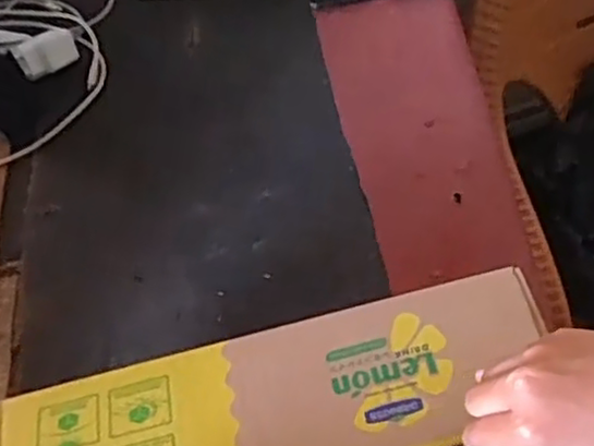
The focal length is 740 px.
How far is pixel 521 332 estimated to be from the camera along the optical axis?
0.423 meters

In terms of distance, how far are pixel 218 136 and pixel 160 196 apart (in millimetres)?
87

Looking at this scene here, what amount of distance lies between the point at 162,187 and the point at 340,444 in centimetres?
39.0

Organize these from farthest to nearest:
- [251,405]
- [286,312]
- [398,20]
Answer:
[398,20] → [286,312] → [251,405]

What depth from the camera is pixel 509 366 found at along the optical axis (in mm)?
330

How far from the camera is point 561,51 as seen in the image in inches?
40.65

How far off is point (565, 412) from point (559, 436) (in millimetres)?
11

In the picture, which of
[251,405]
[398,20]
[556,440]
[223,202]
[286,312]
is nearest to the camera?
[556,440]

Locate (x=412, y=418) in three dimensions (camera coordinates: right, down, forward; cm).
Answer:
(6.6, 11.1, 40.7)

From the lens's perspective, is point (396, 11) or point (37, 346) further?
point (396, 11)

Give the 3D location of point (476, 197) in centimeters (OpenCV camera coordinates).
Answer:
(15.8, -2.2, 63.9)

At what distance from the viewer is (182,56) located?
0.821 metres

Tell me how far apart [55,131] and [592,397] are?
24.86 inches

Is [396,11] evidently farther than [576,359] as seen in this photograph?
Yes

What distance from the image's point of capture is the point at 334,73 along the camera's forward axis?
2.523 ft

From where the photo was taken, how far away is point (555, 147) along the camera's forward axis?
100.8 centimetres

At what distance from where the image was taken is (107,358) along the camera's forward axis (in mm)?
631

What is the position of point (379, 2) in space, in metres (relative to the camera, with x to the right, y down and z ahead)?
(0.089, -0.228, 0.798)

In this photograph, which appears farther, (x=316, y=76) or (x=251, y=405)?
(x=316, y=76)

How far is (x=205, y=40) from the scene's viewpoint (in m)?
0.826

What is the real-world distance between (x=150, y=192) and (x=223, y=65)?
166 millimetres

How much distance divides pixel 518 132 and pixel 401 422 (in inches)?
27.09

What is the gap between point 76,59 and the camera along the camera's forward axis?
0.815 metres
